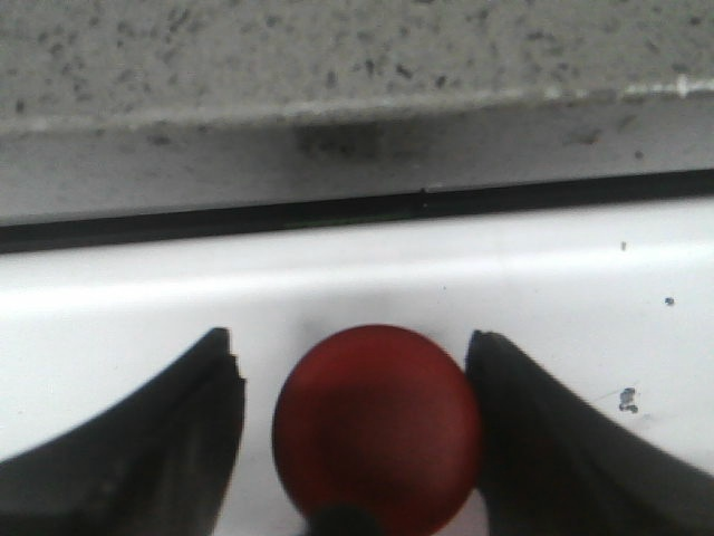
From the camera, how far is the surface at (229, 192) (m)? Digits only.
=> 0.140
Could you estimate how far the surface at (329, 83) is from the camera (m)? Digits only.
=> 0.097
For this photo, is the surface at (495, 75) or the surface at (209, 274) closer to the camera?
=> surface at (495, 75)
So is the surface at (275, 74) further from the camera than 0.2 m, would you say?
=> no
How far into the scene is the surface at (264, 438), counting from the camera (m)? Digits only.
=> 0.170
